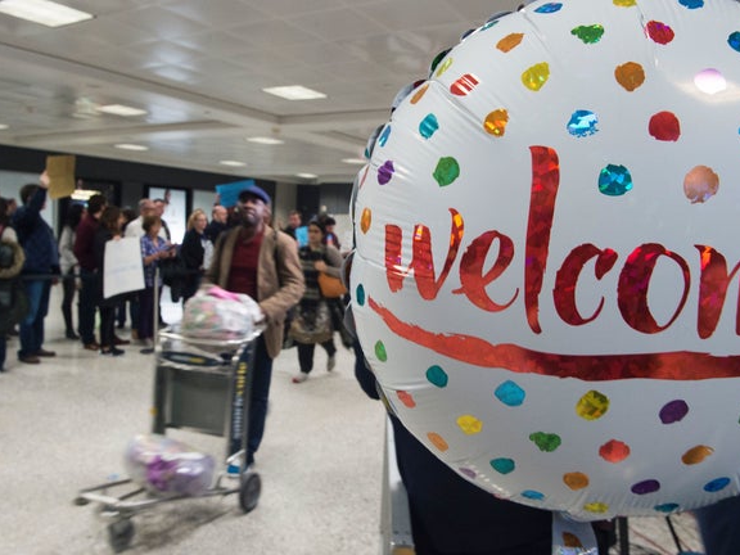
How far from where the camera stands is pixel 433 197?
66cm

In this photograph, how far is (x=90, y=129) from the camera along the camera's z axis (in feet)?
40.6

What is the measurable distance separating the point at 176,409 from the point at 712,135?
241cm

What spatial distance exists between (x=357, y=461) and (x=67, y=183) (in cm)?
262

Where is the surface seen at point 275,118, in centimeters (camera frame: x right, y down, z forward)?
(-162, -273, 1020)

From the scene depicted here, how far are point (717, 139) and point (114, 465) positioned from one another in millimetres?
3244

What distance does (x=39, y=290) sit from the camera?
204 inches

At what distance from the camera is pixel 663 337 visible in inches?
23.5

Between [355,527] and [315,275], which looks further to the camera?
[315,275]

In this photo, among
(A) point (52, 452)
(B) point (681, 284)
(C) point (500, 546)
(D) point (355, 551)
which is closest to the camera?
(B) point (681, 284)

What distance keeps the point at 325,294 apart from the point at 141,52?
3876 millimetres

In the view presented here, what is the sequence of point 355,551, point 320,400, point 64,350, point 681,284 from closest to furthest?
point 681,284, point 355,551, point 320,400, point 64,350

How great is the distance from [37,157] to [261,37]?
11073mm

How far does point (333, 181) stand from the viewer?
20.5 metres

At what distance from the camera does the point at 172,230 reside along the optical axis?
17760 millimetres

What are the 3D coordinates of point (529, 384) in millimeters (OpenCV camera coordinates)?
(176, 118, 637)

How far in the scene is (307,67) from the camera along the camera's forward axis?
692 cm

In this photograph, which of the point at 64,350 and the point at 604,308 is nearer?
the point at 604,308

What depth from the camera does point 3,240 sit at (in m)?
4.68

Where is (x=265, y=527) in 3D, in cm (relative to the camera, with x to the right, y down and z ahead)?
(-45, 107, 254)

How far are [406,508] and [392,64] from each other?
610 centimetres

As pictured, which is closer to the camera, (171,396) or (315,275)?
(171,396)

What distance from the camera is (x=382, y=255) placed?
73 cm
